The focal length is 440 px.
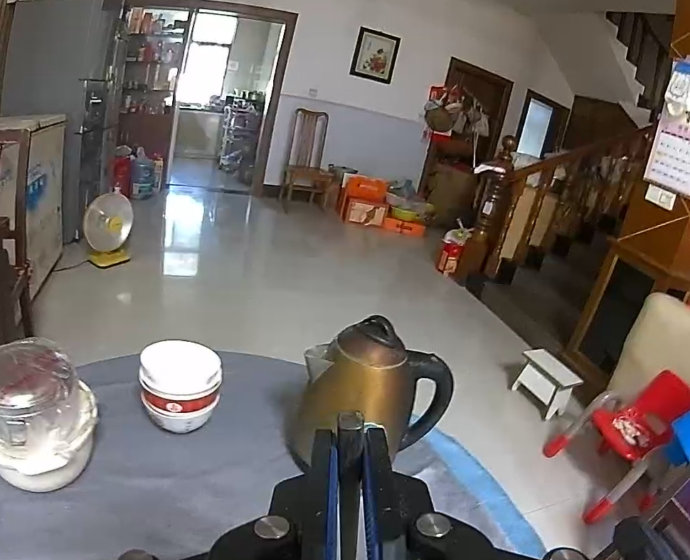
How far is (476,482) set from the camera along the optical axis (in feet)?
1.971

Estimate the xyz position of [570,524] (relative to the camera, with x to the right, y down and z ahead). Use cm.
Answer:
(82.9, 85.9, 124.7)

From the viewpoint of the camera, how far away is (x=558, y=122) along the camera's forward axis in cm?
525.2

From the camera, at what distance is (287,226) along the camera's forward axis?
3777 mm

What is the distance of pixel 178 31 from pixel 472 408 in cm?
422.7

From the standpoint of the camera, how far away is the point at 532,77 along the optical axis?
15.949ft

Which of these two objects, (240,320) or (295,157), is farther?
(295,157)

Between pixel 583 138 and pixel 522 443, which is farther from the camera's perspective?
pixel 583 138

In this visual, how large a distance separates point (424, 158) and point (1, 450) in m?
5.067

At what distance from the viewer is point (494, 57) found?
4625 millimetres

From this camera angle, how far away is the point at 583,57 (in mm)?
4277

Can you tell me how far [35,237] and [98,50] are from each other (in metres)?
1.396

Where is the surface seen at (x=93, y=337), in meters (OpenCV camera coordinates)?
(-1.106, 0.226, 1.685)

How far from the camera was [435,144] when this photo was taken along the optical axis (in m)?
4.934

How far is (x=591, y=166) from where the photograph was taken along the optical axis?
123.45 inches

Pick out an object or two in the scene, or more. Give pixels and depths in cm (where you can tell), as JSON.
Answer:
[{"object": "plastic-covered bowl", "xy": [30, 421], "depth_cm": 36.8}, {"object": "round counter", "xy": [173, 503], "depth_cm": 46.2}, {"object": "red band", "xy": [177, 406]}, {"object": "bronze-coloured kettle", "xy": [367, 386], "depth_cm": 51.5}]

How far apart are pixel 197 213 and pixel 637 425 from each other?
138.83 inches

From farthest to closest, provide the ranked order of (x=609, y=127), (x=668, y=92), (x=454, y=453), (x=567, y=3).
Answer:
(x=609, y=127)
(x=567, y=3)
(x=668, y=92)
(x=454, y=453)
